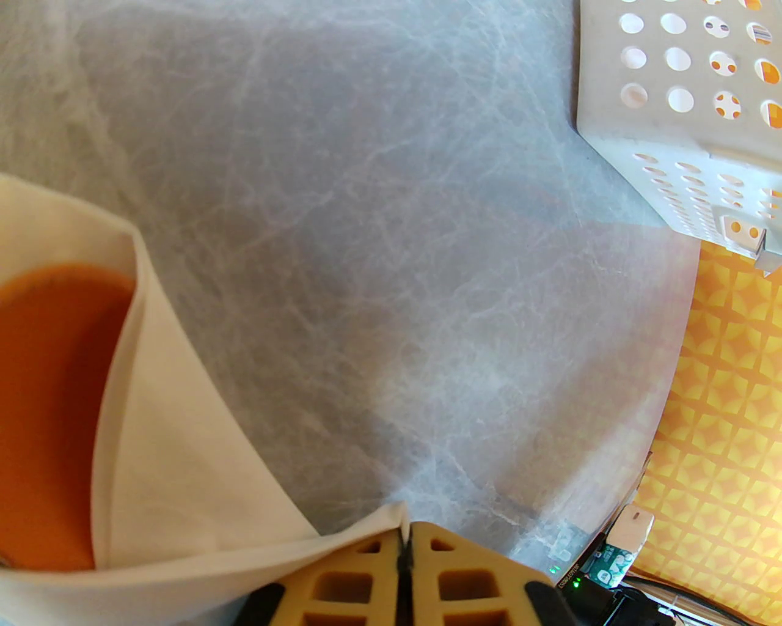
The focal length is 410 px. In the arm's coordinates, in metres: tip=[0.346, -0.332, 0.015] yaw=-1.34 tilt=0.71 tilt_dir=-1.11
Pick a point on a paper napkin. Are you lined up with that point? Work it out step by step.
Paper napkin: at (184, 459)
Spot straight below the gripper: (361, 507)
Gap right in the image ≈ -0.039 m
Gap up in the image ≈ 0.036 m
Image right, in the arm's axes = (cos(yaw), sin(yaw)) = (cos(-1.34), sin(-1.34)) = (0.229, -0.973)
Image up, in the arm's axes = (-sin(yaw), cos(yaw)) = (0.973, 0.229)
Move = gap right × image right + gap up × image up = -0.039 × (0.229, -0.973) + 0.036 × (0.973, 0.229) = (0.026, 0.046) m
New position = tip + move = (0.346, -0.332) + (0.026, 0.046) = (0.372, -0.286) m
Length of the move = √(0.026² + 0.046²) = 0.053 m
Lined up (within 0.02 m)? 0.053 ≥ 0.02, so no
